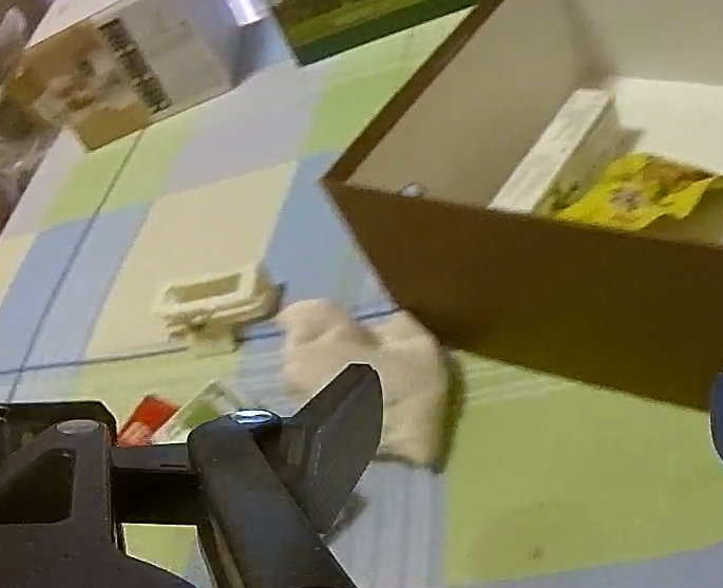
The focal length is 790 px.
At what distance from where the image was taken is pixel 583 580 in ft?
1.015

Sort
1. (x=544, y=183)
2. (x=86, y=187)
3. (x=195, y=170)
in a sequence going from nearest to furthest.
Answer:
(x=544, y=183) < (x=195, y=170) < (x=86, y=187)

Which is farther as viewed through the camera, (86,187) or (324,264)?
(86,187)

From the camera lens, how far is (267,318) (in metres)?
0.510

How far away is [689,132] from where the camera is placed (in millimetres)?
452

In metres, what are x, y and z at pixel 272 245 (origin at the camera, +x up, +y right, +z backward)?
(0.033, -0.063, -0.558)

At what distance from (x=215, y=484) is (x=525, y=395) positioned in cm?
31.6

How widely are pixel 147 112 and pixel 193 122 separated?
6.3 cm

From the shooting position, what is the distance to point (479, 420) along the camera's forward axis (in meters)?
0.388

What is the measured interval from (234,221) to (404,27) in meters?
0.245

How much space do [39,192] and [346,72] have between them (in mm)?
356

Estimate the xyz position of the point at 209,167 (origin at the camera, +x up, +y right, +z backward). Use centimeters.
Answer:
(10.4, -13.2, -66.5)

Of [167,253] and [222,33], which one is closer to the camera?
[167,253]

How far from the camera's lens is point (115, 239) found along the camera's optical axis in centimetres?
65.2

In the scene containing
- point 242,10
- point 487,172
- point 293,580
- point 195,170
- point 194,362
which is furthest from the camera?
point 242,10

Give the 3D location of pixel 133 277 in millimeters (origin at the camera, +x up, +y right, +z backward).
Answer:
(9, -181, -606)

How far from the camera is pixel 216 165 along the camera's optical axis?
66.4cm

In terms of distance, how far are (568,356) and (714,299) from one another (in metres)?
0.104

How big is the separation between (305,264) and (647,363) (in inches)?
10.35

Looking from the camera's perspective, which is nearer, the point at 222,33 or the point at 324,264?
the point at 324,264

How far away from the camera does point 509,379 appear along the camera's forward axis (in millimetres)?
396

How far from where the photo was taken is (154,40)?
2.302 ft

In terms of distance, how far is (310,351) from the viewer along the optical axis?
0.388m
